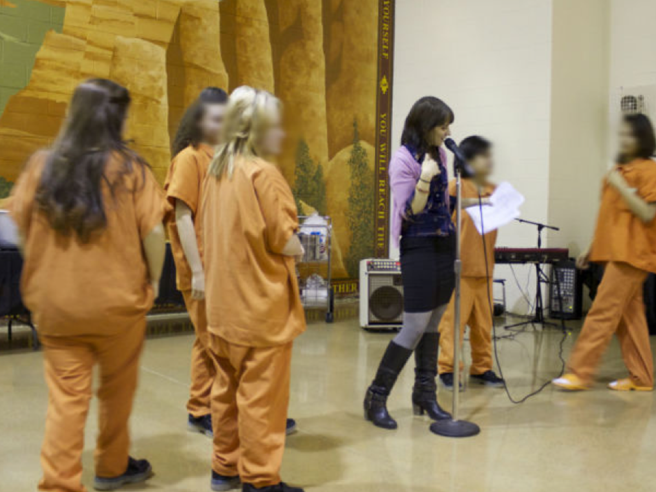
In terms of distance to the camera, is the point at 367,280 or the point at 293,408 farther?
the point at 367,280

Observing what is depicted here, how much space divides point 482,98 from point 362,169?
144 cm

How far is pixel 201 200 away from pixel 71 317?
62 cm

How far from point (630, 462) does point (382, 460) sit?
97cm

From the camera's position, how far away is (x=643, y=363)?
12.1ft

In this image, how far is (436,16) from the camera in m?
7.12

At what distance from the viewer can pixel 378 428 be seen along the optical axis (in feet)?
9.87

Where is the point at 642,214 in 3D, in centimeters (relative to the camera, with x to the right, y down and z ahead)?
(158, -16, 337)

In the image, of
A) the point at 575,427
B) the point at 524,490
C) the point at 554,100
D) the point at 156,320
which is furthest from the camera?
the point at 554,100

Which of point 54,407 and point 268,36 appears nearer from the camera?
point 54,407

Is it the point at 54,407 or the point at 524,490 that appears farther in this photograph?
the point at 524,490

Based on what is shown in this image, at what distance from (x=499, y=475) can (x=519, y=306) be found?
167 inches

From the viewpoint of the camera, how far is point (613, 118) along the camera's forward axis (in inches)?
237

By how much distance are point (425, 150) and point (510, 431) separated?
129 cm

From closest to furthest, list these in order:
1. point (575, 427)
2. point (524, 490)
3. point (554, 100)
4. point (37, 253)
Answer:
point (37, 253)
point (524, 490)
point (575, 427)
point (554, 100)

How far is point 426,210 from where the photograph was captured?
9.12 ft

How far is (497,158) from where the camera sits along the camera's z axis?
121 inches

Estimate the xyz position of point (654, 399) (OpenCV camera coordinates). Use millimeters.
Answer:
(1722, 813, 3537)

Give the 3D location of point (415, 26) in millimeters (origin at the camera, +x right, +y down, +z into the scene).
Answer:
(941, -2352, 7299)

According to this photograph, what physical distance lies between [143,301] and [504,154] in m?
4.83

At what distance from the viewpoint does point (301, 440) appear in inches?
113

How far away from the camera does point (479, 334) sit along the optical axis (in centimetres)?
377

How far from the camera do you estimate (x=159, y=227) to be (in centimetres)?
176
